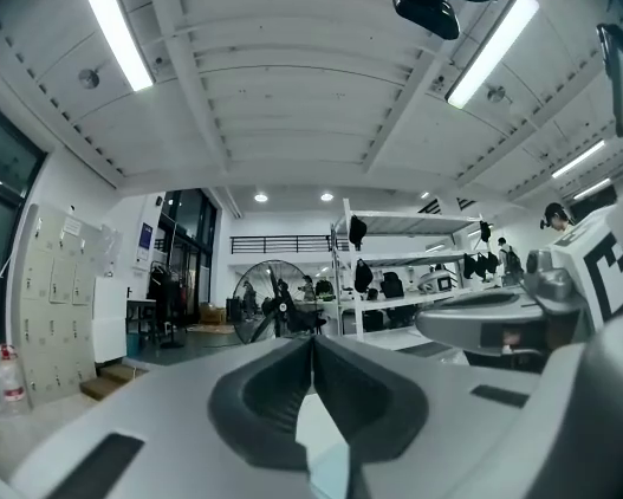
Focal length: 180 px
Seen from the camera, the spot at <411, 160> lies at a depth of 2.30 m.
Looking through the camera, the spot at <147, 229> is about 2.63 m away.
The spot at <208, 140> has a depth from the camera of 1.55 m.
